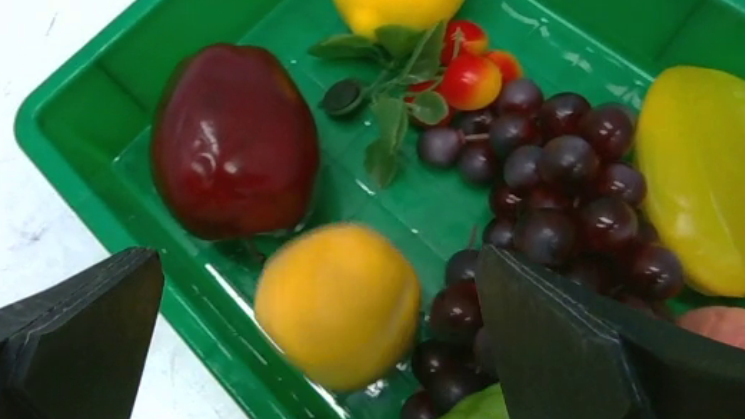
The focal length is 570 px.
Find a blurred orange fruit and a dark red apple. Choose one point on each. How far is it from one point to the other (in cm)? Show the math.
Blurred orange fruit: pixel (338, 306), depth ≈ 19.8 cm
Dark red apple: pixel (233, 140), depth ≈ 21.8 cm
Offset in the image plane ≈ 7.2 cm
Depth offset = 21.8 - 19.8 = 2.0 cm
Straight-line distance = √(offset in the image plane² + depth offset²) = √(7.2² + 2.0²) = 7.5 cm
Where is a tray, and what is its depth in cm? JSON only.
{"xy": [79, 112], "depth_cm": 26.5}
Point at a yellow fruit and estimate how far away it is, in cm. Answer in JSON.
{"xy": [711, 182], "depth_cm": 20.6}
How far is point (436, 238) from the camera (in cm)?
26.0
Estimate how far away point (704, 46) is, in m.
0.23
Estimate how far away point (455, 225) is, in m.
0.26
